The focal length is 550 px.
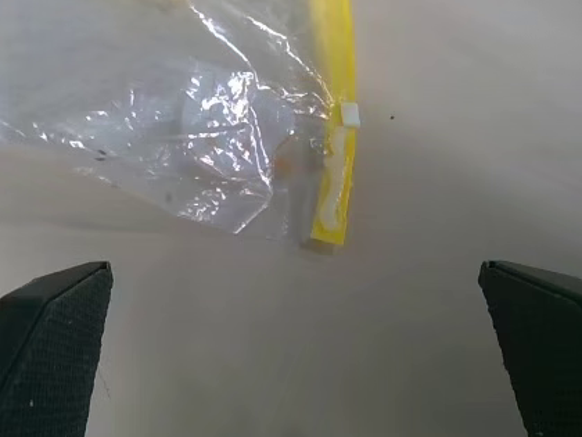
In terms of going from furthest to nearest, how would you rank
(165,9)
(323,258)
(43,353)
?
(165,9) > (323,258) > (43,353)

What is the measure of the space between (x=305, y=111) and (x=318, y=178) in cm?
2.9

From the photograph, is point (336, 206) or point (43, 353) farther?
point (336, 206)

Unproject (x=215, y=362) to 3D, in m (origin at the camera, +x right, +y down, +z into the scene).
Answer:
(-0.018, 0.035, 0.131)

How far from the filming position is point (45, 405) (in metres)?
0.07

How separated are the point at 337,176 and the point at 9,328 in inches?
4.95

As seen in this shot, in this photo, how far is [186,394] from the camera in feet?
0.40

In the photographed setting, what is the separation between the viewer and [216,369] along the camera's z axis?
0.425ft

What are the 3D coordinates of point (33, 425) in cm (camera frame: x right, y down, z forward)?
(-3.2, 2.5, 6.4)

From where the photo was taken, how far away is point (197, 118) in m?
0.18

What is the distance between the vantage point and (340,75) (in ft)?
0.68

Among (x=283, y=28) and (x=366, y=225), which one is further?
(x=283, y=28)

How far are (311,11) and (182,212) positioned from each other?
0.12 meters

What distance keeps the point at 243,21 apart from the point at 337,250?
109 mm

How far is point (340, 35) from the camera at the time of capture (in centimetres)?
22.3

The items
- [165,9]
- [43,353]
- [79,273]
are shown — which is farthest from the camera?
[165,9]

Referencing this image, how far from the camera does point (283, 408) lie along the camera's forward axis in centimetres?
12.7

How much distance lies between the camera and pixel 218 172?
0.560 feet

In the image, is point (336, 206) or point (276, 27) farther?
point (276, 27)

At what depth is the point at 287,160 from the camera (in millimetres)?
179

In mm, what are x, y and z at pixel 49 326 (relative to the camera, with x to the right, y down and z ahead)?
(-32, 14, 70)

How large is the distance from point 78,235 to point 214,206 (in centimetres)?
4.0
